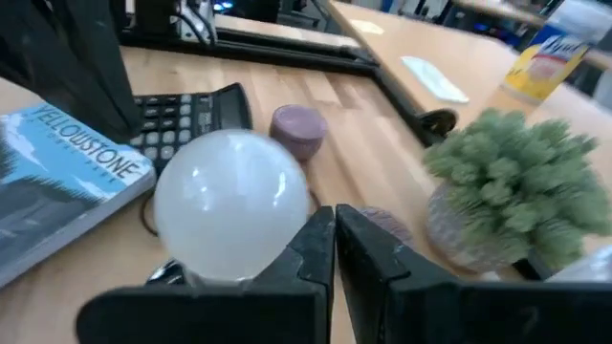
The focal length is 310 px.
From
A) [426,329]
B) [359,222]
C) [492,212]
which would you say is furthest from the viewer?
[492,212]

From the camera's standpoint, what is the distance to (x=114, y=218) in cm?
24.0

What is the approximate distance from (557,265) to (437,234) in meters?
0.09

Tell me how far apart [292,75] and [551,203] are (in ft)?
1.27

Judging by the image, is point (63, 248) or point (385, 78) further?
point (385, 78)

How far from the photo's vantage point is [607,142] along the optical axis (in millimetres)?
675

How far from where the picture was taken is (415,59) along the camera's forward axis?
0.73 m

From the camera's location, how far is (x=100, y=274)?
20.9 cm

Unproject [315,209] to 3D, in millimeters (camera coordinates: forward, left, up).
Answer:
(306, -11, -36)

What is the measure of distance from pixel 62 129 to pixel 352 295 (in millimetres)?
291

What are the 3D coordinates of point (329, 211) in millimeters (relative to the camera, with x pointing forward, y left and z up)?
(99, -8, -12)

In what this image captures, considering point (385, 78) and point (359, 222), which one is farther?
point (385, 78)

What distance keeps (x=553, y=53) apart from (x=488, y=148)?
0.63m

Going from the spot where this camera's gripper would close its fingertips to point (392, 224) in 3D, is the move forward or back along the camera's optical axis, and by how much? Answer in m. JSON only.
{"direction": "forward", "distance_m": 0.155}

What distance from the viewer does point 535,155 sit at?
0.23 meters

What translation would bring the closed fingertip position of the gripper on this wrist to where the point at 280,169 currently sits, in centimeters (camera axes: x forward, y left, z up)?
(0.6, 1.9, 2.0)

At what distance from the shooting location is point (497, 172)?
23.2 cm

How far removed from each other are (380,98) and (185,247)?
471mm

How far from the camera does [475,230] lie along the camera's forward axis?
0.783ft

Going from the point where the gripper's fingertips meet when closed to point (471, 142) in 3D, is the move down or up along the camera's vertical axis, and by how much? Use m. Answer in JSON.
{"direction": "up", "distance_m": 0.042}

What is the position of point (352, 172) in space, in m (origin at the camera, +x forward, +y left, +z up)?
(0.362, -0.056, 0.000)

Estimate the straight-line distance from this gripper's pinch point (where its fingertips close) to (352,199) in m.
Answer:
0.22

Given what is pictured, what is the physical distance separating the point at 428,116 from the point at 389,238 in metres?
0.42

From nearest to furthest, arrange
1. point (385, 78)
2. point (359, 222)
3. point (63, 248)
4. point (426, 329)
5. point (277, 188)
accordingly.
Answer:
1. point (426, 329)
2. point (359, 222)
3. point (277, 188)
4. point (63, 248)
5. point (385, 78)

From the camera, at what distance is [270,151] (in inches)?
4.73

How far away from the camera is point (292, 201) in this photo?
11.1 centimetres
